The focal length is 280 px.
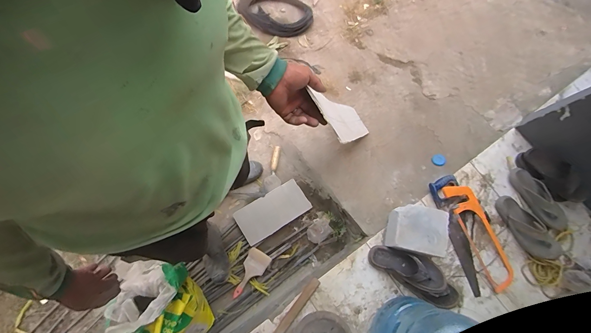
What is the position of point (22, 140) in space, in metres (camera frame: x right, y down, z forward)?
(-0.166, -0.016, 0.173)

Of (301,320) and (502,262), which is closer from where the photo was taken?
(301,320)

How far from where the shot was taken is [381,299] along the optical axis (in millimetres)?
1063

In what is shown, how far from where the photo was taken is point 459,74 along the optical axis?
150.0 centimetres

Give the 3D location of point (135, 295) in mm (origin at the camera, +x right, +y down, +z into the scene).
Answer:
(-544, 436, 966)

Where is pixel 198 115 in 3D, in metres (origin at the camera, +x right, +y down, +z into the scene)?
(-0.100, -0.052, 0.293)

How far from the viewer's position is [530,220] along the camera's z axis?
1.128m

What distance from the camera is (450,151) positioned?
1258mm

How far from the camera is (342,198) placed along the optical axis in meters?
1.214

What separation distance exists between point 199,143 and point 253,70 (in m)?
0.201

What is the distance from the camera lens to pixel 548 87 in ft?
4.517

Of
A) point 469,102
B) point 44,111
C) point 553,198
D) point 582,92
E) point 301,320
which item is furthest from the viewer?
point 469,102

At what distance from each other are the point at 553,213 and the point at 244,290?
131.2 centimetres

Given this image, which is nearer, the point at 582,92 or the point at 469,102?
the point at 582,92

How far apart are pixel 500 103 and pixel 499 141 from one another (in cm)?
22.9

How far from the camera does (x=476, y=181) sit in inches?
47.45

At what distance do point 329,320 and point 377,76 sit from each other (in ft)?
3.883

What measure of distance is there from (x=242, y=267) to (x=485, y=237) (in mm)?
1010

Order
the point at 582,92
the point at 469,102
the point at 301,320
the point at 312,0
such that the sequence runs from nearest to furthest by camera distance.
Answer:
the point at 301,320 → the point at 582,92 → the point at 469,102 → the point at 312,0

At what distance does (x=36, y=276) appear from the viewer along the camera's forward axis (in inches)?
16.91

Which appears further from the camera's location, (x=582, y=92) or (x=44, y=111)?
(x=582, y=92)

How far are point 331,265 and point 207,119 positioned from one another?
928 millimetres

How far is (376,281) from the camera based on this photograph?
1077 millimetres
